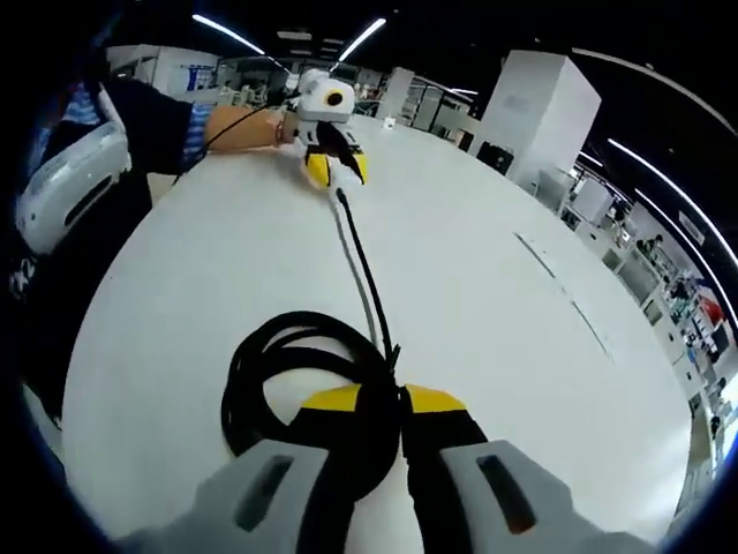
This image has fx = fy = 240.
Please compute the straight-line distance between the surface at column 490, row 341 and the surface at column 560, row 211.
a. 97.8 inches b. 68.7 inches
a.

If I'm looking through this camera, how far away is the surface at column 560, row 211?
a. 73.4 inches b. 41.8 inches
a.

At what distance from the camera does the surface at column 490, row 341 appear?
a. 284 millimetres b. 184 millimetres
b.

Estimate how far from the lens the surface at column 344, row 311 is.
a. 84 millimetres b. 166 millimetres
b.

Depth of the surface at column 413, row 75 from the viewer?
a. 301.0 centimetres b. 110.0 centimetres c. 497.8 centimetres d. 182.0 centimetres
c.

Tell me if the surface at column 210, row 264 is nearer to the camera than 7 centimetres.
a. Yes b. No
b.

